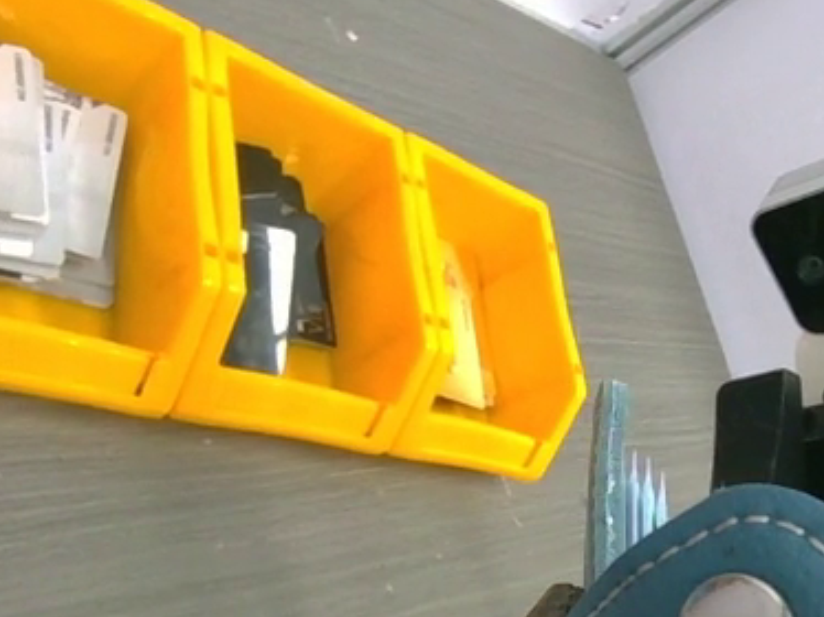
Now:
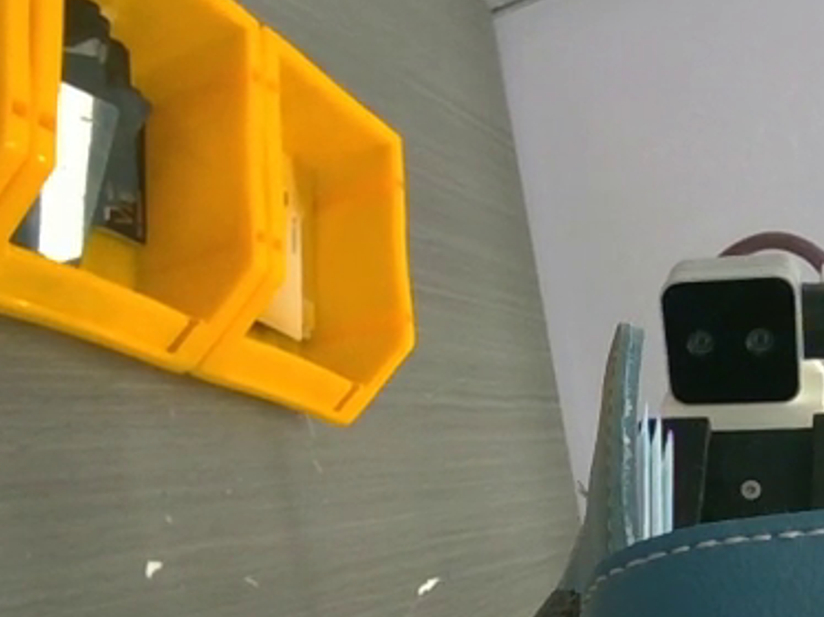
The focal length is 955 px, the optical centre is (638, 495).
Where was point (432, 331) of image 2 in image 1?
[610, 379]
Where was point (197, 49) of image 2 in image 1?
[354, 167]
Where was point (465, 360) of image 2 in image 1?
[647, 401]
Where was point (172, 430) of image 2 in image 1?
[382, 507]
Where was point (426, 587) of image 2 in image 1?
out of view
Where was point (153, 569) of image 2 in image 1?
out of view
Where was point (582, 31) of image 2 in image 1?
[712, 66]
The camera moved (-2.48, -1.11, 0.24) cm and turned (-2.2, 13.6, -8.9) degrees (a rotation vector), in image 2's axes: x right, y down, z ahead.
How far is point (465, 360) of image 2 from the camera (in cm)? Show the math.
In image 1: (647, 401)
Lens distortion: small
Without the rotation = (647, 401) rotated by (2.2, -13.6, 8.9) degrees = (435, 346)
Shift in x = 435 - 465 = -30 px
Pixels from centre = 435 - 638 = -203 px
Depth = (focal length * move right - pixels from centre * move ahead) / shift = (955 * (-2.48) - (-203) * 0.24) / (-30) = (-2368.4 - (-48.72)) / (-30) = -2319.68 / (-30) = 77.3 cm
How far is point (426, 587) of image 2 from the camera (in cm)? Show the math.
In image 1: out of view, so can't triangulate
Depth: about 67.1 cm
